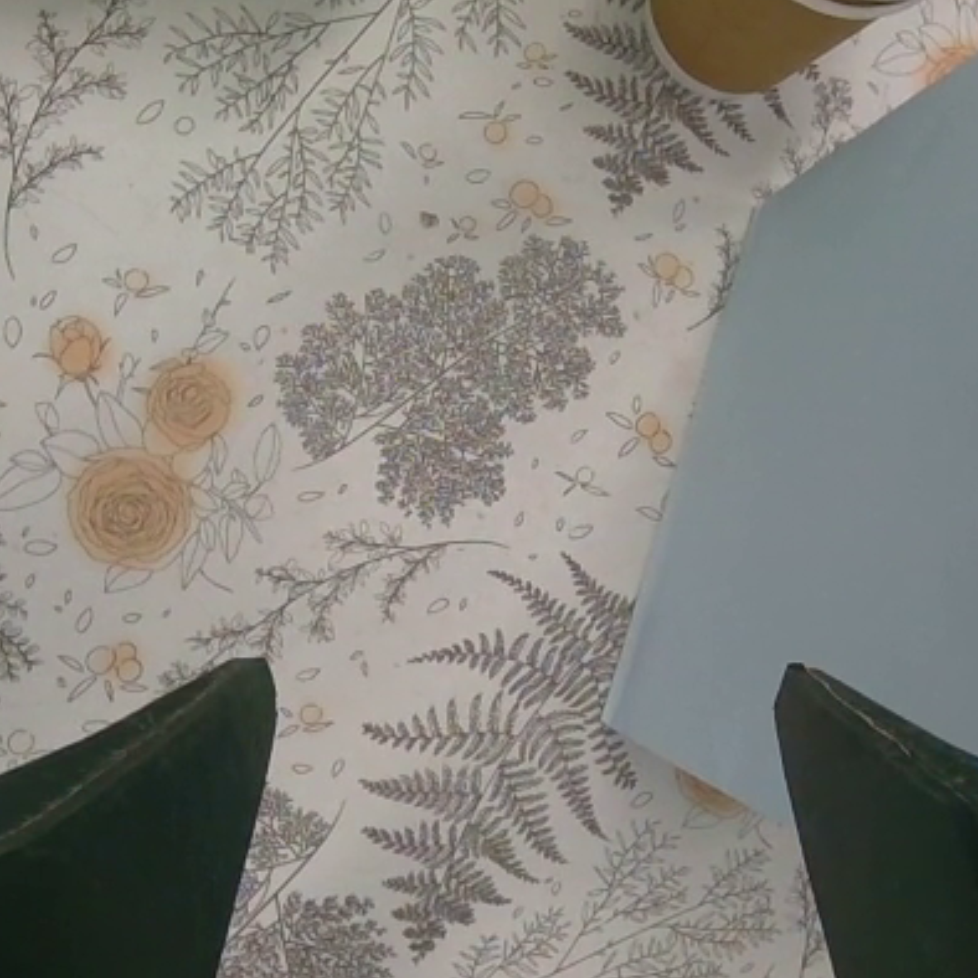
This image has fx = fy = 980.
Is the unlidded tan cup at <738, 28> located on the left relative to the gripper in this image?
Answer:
nope
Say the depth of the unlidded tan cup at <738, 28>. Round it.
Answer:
31 centimetres
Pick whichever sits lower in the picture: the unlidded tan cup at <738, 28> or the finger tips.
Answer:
the finger tips
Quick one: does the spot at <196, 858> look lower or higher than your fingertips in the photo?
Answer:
lower
